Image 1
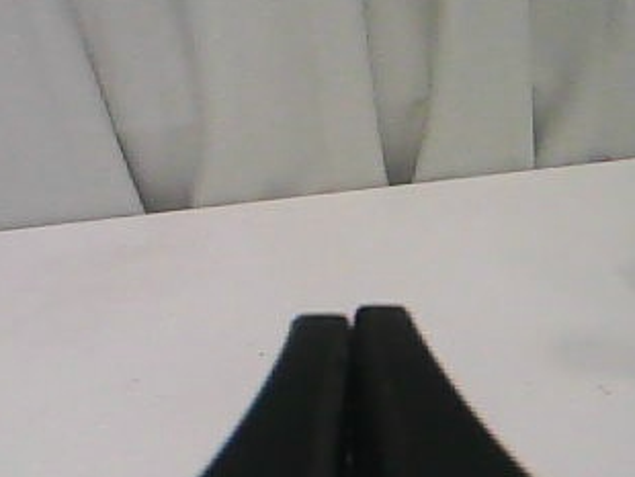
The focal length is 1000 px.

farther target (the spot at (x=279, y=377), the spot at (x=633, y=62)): the spot at (x=633, y=62)
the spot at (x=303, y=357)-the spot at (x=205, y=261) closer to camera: the spot at (x=303, y=357)
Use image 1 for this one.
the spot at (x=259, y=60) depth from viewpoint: 616 millimetres
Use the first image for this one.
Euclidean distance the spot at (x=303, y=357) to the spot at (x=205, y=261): 508 millimetres
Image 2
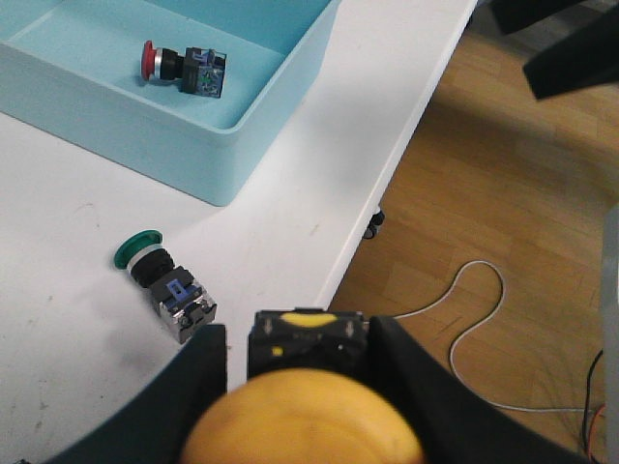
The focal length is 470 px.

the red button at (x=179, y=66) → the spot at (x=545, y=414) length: 1196 millimetres
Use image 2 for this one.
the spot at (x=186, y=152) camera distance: 357 millimetres
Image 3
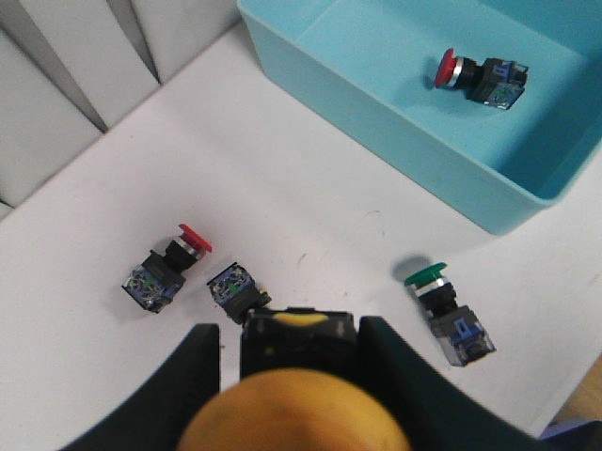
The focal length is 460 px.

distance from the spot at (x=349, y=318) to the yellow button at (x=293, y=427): 30 millimetres
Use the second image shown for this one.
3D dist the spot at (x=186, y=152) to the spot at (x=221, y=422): 304 millimetres
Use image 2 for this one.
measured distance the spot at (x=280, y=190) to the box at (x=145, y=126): 125 millimetres
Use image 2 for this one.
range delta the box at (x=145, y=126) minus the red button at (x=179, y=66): -93 millimetres
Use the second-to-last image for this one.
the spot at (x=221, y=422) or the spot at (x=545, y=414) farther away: the spot at (x=545, y=414)
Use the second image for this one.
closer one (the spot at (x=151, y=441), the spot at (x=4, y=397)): the spot at (x=151, y=441)
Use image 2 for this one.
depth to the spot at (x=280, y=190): 421 millimetres
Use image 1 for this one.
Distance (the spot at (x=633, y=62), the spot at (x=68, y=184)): 374 millimetres
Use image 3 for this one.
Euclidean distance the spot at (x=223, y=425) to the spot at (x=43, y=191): 454 millimetres
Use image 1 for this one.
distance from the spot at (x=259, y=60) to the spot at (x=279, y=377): 527 millimetres
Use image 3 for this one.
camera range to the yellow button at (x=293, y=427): 71 millimetres
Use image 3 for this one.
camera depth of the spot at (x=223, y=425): 71 millimetres
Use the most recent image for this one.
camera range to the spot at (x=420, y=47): 483 millimetres
